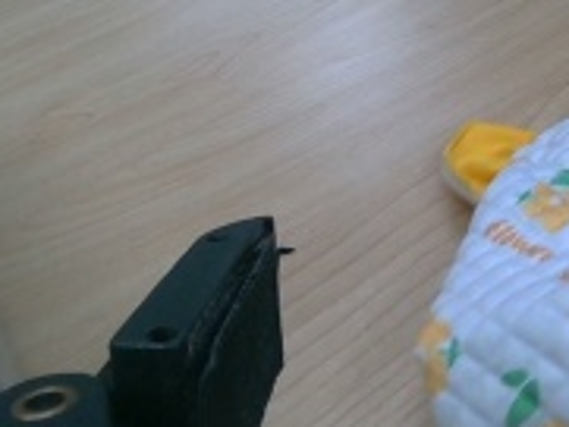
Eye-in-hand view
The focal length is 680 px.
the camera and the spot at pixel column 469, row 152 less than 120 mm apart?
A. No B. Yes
A
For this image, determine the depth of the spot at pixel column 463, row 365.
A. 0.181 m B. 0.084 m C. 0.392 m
A
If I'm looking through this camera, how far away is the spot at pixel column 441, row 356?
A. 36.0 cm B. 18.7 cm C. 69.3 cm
B
